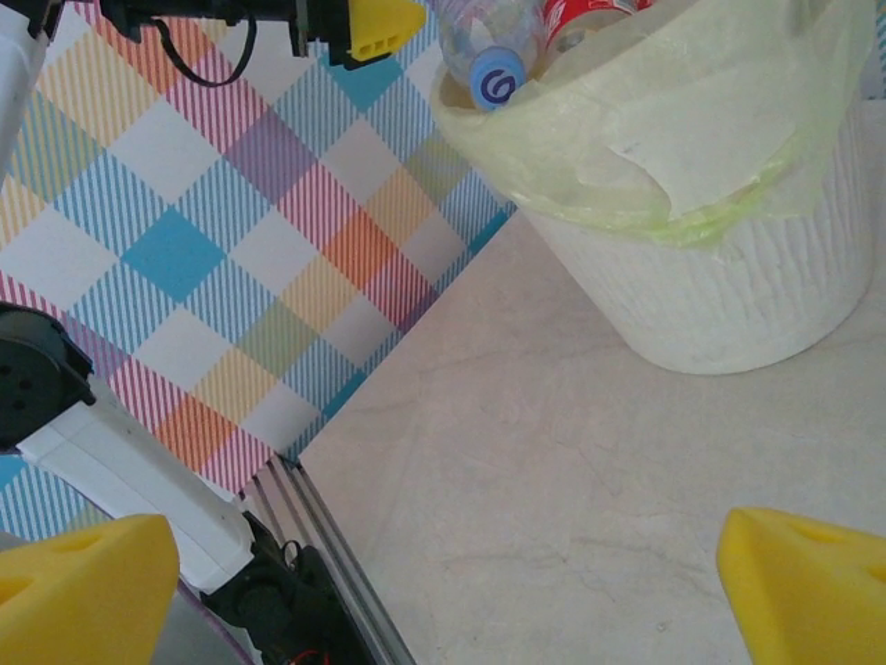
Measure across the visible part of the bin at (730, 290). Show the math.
True size ≈ 25.5 cm
Edges: (499, 188), (867, 185)
Apparent size = √((867 − 499)² + (188 − 185)²) = 368 px
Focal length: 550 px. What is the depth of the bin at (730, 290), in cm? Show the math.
Depth = focal length × true size / apparent size = 550 × 25.5 / 368 = 38.1 cm
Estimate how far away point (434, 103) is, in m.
0.396
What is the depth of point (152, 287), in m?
0.671
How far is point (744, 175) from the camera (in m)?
0.300
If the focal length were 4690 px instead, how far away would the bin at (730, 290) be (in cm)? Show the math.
Depth = focal length × true size / apparent size = 4690 × 25.5 / 368 = 325.0 cm
